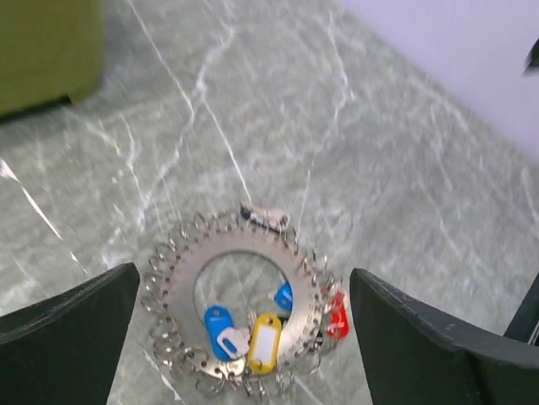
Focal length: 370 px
(1) Is the yellow key at [268, 327] over 2 inches wide?
A. Yes B. No
Solution: B. No
(2) Hey, how would you shift the blue key at [284, 298] so it ends up where the yellow key at [268, 327] is? Use the camera's left/right, up/down and forward/back.
Solution: 0.6 inches left, 0.7 inches down and 1.1 inches back
